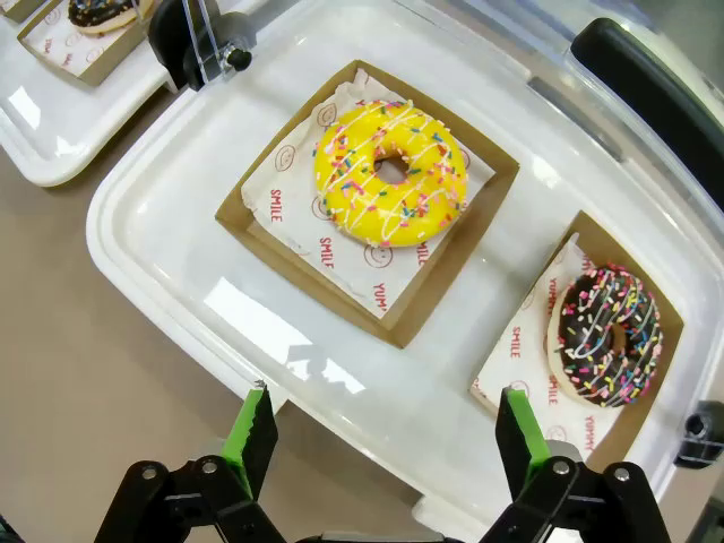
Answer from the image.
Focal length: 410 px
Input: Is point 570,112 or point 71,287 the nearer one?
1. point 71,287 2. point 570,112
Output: 1. point 71,287
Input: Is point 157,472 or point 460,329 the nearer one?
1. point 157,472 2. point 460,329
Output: 1. point 157,472
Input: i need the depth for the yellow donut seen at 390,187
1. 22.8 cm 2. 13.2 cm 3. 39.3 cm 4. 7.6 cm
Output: 1. 22.8 cm
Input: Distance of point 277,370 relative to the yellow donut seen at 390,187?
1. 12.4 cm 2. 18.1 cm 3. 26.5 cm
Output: 1. 12.4 cm
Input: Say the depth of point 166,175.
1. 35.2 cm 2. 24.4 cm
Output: 2. 24.4 cm
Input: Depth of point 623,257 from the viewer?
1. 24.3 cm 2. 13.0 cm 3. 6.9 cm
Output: 1. 24.3 cm
